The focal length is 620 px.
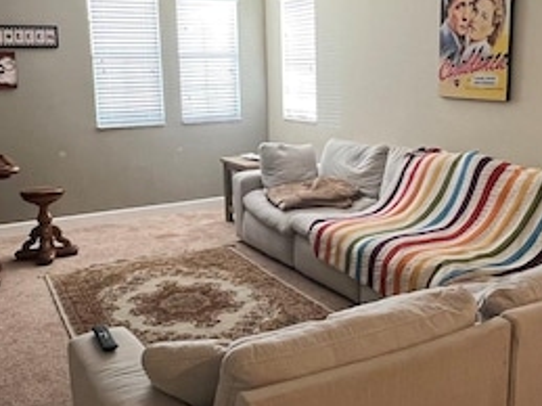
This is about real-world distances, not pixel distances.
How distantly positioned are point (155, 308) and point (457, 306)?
245 centimetres

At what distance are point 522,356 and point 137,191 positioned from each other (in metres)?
4.83

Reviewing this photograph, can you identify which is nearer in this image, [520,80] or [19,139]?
[520,80]

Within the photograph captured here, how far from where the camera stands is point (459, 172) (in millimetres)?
3826

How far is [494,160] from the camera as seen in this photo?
3783mm

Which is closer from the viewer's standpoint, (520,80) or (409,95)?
(520,80)

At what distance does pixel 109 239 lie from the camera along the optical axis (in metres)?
5.30

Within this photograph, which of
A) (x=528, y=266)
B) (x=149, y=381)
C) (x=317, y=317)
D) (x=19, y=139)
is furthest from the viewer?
(x=19, y=139)

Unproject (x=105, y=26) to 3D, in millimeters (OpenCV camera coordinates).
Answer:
(-1489, -1616, 5634)

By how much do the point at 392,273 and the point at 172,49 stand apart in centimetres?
365

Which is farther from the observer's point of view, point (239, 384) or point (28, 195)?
point (28, 195)

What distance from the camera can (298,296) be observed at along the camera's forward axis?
3.89 meters

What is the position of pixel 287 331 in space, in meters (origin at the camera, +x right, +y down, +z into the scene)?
(0.04, 0.32, 1.54)

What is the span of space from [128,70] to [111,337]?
4.19 metres

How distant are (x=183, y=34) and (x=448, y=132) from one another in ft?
9.65

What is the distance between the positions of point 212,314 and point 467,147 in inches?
79.4

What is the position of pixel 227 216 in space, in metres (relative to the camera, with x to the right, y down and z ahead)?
(-0.40, 0.12, 5.90)

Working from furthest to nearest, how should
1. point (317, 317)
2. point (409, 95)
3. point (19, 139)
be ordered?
point (19, 139) > point (409, 95) > point (317, 317)

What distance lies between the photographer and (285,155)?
198 inches

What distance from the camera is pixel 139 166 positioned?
6.01 m

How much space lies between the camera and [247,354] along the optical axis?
1406mm

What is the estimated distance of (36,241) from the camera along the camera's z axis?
4.99 meters

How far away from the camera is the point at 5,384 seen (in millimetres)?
2997
